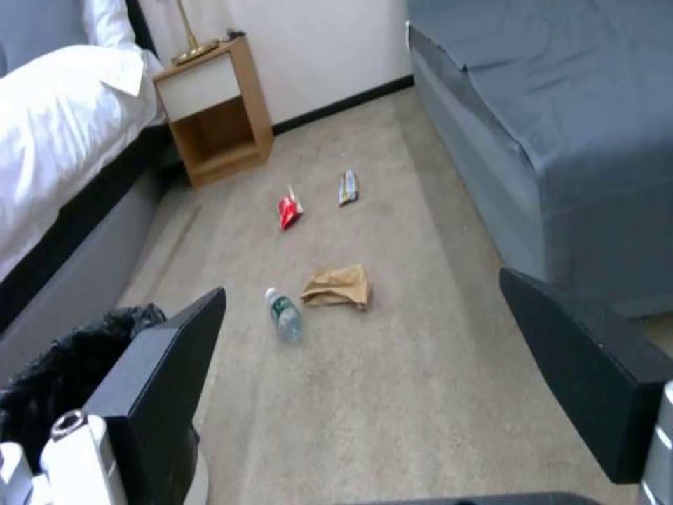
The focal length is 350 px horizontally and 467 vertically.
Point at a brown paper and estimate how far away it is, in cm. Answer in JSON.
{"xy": [330, 286], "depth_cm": 86.4}
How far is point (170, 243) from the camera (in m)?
1.43
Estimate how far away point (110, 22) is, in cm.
159.4
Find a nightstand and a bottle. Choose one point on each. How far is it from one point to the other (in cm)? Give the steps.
Nightstand: at (211, 95), depth: about 160.5 cm
Bottle: at (286, 318), depth: about 80.9 cm
Gap in the image plane: about 80.4 cm
Depth gap = 160.5 - 80.9 = 79.6 cm
Distance = sqrt(gap in the image plane^2 + depth gap^2) = sqrt(80.4^2 + 79.6^2) = 113.1 cm
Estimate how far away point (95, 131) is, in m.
1.21
